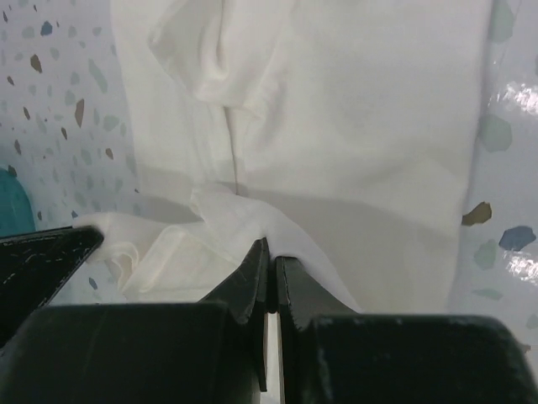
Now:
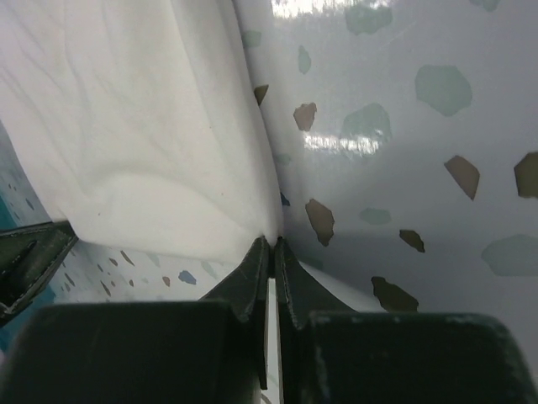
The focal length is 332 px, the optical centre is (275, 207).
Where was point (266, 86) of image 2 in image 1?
hidden
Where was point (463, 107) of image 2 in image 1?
out of view
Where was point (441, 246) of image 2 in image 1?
out of view
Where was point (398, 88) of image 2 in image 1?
out of view
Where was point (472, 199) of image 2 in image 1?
out of view
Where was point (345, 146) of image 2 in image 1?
out of view
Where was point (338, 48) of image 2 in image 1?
out of view
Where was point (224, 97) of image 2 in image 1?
hidden
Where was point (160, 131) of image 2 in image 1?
hidden
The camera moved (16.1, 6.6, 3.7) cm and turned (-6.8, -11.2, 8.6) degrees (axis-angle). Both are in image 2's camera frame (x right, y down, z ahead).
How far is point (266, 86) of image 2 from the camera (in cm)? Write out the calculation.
Same point in image 1: hidden, so can't triangulate
Depth ≈ 12.1 cm
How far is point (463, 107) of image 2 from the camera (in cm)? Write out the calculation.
Same point in image 1: out of view, so can't triangulate
Depth ≈ 8.7 cm
